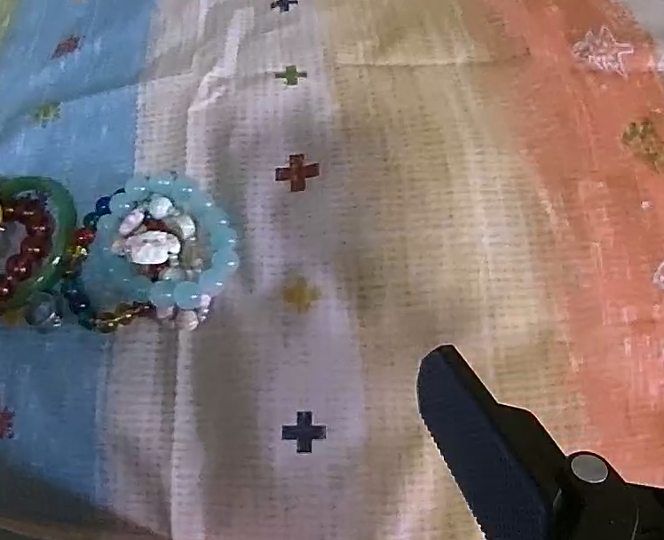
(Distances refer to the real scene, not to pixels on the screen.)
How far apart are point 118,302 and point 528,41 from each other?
0.842ft

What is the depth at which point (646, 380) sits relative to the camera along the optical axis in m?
0.21

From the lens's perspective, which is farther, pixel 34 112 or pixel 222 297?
pixel 34 112

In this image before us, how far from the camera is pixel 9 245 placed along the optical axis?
0.24m

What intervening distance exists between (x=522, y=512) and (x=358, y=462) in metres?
0.13

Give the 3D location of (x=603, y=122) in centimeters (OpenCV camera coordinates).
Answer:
(14.7, -7.1, 25.6)

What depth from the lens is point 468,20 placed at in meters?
0.28

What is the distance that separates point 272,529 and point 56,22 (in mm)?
331

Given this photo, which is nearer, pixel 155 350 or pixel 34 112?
pixel 155 350

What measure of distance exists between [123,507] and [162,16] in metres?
0.27

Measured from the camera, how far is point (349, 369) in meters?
0.22

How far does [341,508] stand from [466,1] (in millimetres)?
273

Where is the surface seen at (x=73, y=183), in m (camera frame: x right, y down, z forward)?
(-0.132, -0.044, 0.256)

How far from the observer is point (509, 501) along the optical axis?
84 mm

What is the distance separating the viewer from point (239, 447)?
20.4 cm

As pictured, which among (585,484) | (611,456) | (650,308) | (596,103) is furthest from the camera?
(596,103)

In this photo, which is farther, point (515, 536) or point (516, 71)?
point (516, 71)

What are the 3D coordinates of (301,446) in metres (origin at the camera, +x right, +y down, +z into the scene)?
(-0.010, 0.068, 0.203)

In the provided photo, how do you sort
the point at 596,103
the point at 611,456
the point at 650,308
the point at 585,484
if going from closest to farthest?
the point at 585,484 < the point at 611,456 < the point at 650,308 < the point at 596,103

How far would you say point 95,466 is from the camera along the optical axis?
8.02 inches

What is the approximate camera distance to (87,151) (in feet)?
0.86

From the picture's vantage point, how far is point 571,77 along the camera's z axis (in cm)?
26.8

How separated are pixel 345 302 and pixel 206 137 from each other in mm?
108
